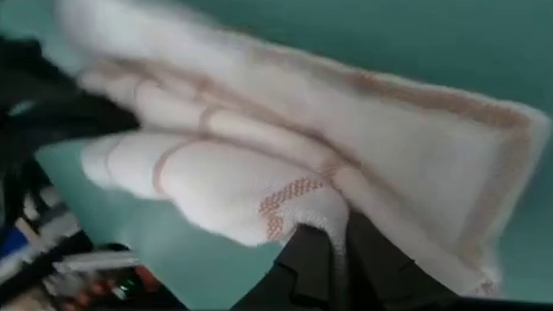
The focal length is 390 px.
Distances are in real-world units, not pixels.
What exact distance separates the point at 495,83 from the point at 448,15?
0.075 feet

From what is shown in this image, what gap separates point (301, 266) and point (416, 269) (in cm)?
2.2

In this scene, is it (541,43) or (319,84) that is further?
(319,84)

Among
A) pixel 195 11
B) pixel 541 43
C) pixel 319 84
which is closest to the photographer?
pixel 541 43

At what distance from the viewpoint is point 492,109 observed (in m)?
0.106

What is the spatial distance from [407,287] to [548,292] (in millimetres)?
88

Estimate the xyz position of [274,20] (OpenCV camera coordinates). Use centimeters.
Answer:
(-0.1, -5.4, 15.6)

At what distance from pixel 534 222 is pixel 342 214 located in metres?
0.061

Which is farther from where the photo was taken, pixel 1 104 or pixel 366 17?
pixel 1 104

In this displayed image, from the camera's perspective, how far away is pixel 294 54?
0.480ft

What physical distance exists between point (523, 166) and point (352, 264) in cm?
6.4

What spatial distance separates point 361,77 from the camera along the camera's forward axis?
12.9 cm

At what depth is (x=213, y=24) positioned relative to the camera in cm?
18.5

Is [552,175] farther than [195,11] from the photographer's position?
No

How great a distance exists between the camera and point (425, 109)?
0.381 ft

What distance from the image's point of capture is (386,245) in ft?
0.271

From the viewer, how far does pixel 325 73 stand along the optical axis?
0.447ft

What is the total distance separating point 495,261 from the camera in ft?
0.402

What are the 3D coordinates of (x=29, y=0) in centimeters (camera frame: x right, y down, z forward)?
(-18.1, -11.3, 28.8)

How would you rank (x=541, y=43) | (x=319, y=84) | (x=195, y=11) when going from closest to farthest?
(x=541, y=43) → (x=319, y=84) → (x=195, y=11)

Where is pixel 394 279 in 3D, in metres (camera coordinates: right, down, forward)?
(0.021, 0.022, 0.067)

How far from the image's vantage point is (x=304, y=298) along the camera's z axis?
0.198ft

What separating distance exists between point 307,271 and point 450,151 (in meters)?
0.068
